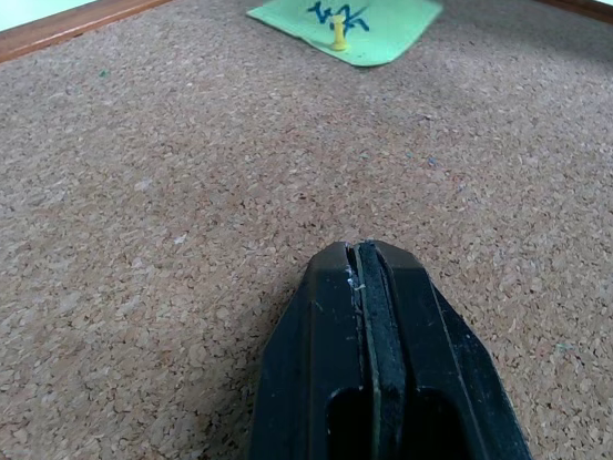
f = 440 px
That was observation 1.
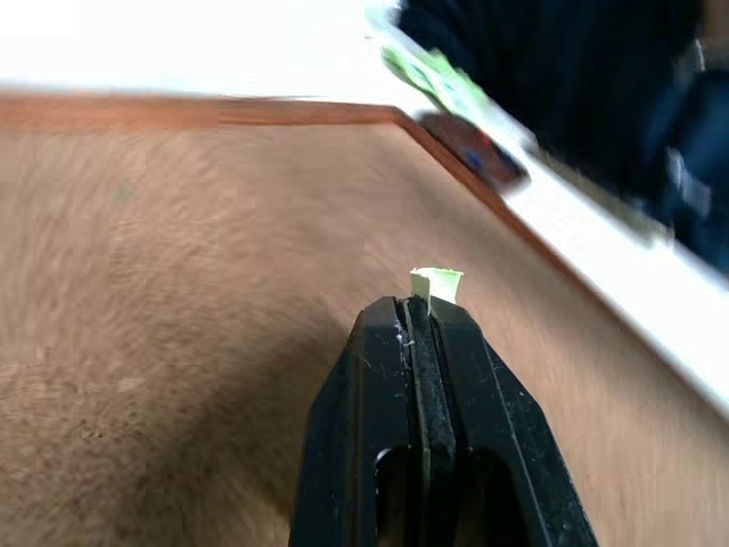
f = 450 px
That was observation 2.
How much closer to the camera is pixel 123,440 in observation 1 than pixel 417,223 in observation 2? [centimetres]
14.1 cm
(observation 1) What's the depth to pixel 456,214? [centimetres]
Approx. 12.2 cm
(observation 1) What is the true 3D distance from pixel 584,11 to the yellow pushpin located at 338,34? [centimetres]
Approx. 13.9 cm
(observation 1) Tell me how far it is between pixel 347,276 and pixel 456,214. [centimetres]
Approx. 5.8 cm
